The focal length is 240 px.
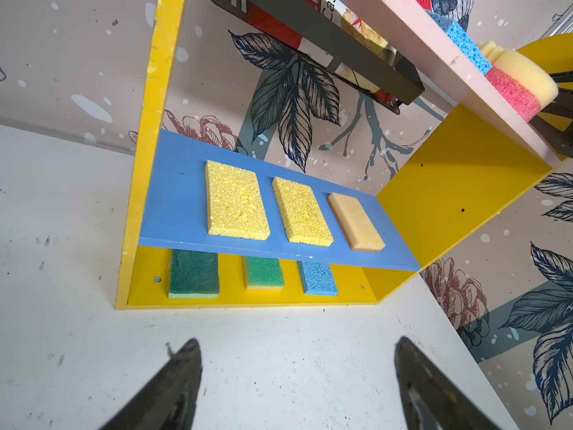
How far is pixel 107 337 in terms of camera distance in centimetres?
30.5

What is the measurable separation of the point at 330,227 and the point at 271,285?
5.54 inches

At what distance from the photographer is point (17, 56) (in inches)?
15.89

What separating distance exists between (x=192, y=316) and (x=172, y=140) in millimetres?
248

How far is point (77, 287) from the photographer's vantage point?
1.058 ft

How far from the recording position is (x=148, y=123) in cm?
17.3

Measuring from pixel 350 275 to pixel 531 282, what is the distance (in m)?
0.462

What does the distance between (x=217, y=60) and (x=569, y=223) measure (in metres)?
0.854

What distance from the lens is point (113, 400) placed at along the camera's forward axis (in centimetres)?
27.3

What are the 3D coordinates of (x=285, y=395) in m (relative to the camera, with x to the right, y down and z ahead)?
(-0.001, 0.243, 0.353)

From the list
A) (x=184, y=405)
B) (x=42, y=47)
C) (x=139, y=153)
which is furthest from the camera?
(x=42, y=47)

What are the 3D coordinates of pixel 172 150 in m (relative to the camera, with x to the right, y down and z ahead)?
(-0.165, -0.088, 0.357)

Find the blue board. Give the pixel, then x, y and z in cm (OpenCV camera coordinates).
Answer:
[173, 209], at (-13.2, -0.7, 29.0)

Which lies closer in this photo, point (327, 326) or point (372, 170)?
point (327, 326)

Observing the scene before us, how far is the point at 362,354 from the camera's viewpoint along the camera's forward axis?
45.9cm

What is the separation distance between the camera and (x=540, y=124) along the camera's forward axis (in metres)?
0.291

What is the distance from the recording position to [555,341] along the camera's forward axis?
0.538 m

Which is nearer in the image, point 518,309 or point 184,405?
point 184,405
